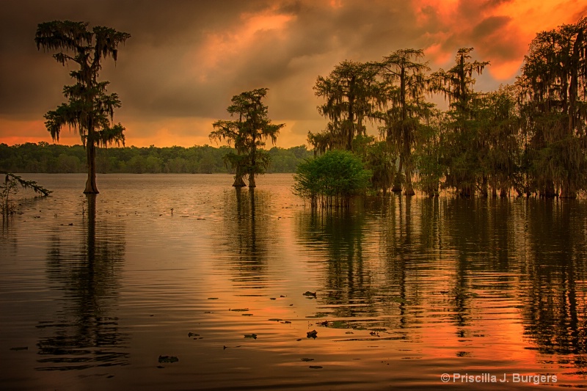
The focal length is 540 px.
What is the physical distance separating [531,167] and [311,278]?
127 ft

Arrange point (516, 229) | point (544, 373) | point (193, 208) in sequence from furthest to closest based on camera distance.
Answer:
point (193, 208) → point (516, 229) → point (544, 373)

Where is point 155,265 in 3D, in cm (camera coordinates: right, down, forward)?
(-339, 172, 1340)

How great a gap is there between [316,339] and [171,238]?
13.1 metres

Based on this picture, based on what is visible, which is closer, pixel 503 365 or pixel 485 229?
pixel 503 365

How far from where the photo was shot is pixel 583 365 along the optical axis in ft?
19.5

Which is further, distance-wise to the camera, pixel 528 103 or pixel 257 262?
pixel 528 103

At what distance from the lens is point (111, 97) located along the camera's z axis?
4941 centimetres

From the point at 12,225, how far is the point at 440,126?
38.2 m

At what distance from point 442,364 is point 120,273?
27.0 feet

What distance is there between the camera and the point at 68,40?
4822cm

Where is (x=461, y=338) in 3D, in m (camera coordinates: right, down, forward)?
(2.17, 1.85, 7.04)

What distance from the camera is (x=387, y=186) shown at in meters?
52.3

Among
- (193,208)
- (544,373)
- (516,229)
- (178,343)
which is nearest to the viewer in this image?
(544,373)

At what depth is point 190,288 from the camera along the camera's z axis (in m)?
10.4

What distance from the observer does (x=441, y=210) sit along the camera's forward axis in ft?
110

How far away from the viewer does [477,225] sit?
23875 mm

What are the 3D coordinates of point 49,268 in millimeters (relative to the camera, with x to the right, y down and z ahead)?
(-5726, 1722, 12781)

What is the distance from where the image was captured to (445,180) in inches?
1934

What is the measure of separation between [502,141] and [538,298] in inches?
1572

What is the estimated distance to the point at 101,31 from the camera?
1929 inches

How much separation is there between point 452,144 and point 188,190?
39753 millimetres
